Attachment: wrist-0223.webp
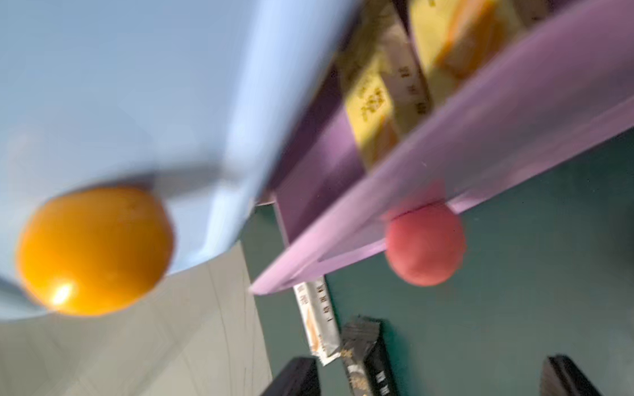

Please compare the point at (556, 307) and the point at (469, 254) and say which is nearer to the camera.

The point at (556, 307).

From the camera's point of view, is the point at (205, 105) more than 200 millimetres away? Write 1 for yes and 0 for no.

0

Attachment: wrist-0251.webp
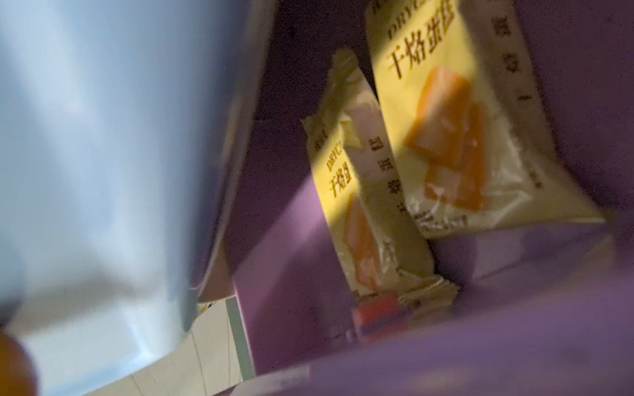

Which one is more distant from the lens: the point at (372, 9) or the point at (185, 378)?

The point at (185, 378).

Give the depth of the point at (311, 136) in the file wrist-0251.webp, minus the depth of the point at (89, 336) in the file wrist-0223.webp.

-462 millimetres.

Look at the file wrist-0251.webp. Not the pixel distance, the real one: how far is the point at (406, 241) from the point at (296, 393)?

51 millimetres.

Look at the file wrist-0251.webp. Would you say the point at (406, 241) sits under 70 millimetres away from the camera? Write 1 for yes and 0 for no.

0

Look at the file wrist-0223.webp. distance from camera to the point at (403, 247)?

104 millimetres.

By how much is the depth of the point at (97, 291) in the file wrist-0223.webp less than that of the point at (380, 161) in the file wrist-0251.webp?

50 millimetres.

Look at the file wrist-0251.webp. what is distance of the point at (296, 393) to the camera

98 millimetres.

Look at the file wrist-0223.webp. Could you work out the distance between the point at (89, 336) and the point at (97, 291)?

612 millimetres.

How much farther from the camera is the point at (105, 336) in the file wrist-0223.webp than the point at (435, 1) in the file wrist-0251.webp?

533 millimetres.

